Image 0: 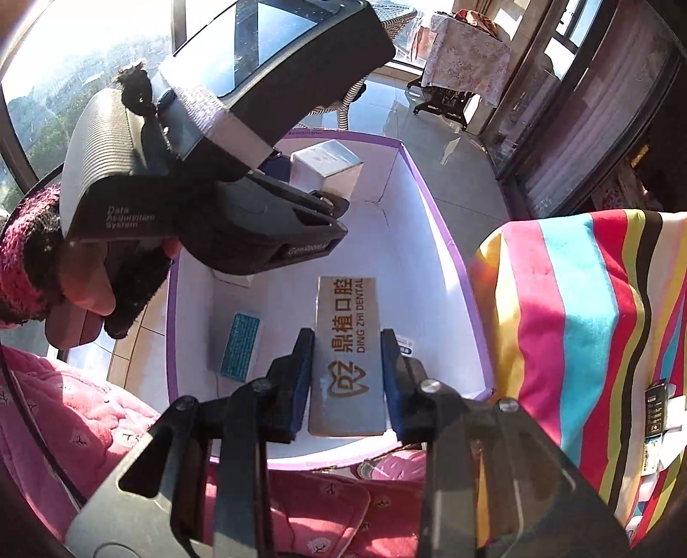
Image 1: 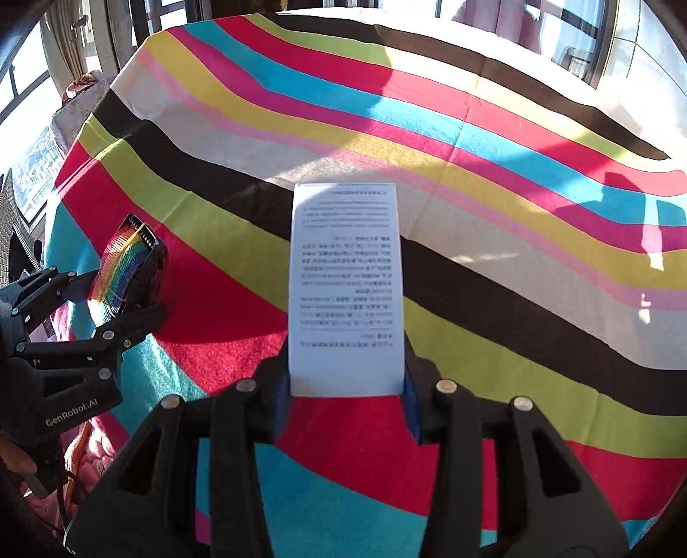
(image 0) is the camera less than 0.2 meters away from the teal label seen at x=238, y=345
No.
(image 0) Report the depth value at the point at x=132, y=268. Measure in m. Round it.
0.06 meters.
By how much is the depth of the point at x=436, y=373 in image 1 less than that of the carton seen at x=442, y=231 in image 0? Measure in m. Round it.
0.15 meters.
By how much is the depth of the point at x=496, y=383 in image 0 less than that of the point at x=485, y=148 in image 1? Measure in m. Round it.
0.09 meters.
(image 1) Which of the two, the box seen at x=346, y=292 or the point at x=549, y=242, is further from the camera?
The point at x=549, y=242.
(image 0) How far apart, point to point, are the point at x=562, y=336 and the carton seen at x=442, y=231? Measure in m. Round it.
0.15 meters.
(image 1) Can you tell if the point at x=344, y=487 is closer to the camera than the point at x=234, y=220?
Yes.
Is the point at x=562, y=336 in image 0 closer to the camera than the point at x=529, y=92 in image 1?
Yes.
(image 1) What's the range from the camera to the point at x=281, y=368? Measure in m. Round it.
0.09 meters.
